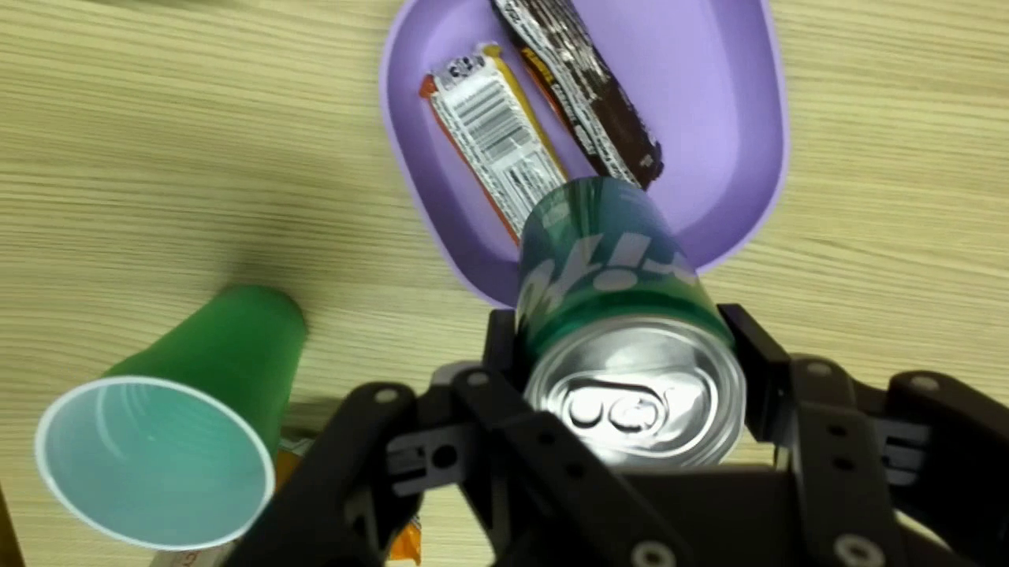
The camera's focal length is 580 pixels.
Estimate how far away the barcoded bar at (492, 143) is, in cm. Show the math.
Actual size: about 3.9 cm
Edge pixels: (464, 161), (534, 118)
Size in the image = sqrt((534 - 464)^2 + (161 - 118)^2) = 82 px
Distance = focal length * actual size / size in the image = 580 * 3.9 / 82 = 27.6 cm
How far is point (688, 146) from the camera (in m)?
0.312
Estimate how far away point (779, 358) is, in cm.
12.8
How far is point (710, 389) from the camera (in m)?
0.133
